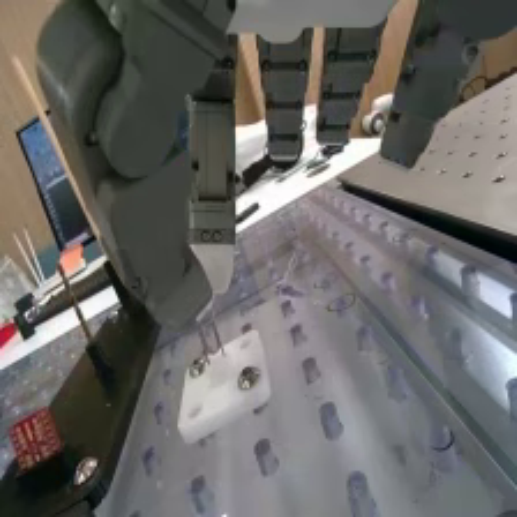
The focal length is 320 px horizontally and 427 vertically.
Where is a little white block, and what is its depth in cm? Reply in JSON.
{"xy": [227, 386], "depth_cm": 13.4}
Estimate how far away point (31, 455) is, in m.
0.14
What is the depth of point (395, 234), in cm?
18.8
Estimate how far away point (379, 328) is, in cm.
13.1
